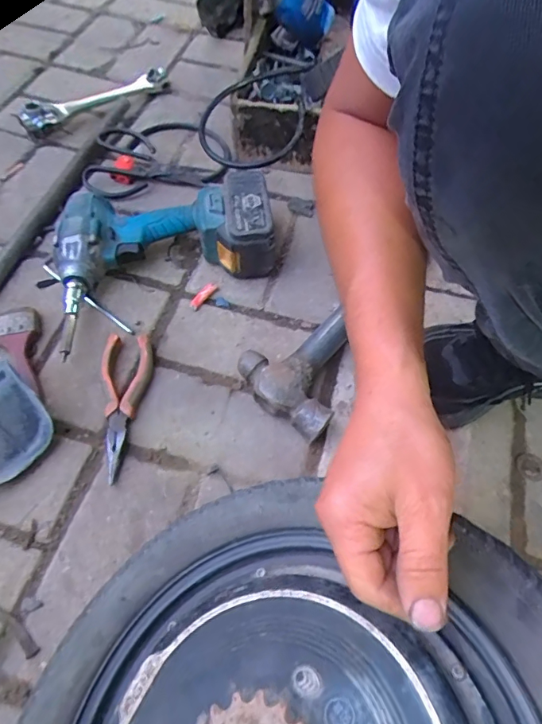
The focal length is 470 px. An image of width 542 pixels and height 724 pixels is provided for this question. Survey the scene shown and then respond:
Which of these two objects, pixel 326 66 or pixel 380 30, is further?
pixel 326 66

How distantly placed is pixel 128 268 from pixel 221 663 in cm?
43.1

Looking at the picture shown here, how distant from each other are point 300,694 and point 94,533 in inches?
9.42

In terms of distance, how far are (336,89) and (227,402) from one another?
0.972 feet

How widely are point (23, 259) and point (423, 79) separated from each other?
0.53 meters

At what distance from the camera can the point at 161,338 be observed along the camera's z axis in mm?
522

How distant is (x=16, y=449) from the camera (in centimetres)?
44.5

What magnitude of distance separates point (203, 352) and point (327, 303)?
0.16 meters

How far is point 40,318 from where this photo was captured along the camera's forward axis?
0.52 m

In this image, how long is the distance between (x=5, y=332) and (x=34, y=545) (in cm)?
22.0

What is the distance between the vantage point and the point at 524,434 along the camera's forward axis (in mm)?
490

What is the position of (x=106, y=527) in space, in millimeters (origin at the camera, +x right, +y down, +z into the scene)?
(-146, 147, 417)

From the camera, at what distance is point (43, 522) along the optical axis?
414 millimetres

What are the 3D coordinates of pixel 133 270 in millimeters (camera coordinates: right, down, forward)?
(-165, -110, 564)

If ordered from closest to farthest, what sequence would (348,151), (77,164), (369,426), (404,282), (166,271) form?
(369,426), (404,282), (348,151), (166,271), (77,164)

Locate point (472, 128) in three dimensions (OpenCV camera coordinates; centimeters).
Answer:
(6.3, -7.3, 14.7)

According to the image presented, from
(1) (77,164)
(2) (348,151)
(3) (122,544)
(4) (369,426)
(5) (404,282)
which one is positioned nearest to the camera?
(4) (369,426)

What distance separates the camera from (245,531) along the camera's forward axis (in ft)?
1.12

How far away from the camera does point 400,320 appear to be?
0.27 m

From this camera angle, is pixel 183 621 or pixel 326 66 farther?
pixel 326 66

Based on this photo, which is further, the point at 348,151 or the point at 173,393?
the point at 173,393

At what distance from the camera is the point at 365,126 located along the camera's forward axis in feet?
1.05

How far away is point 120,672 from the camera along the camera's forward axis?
0.31 meters
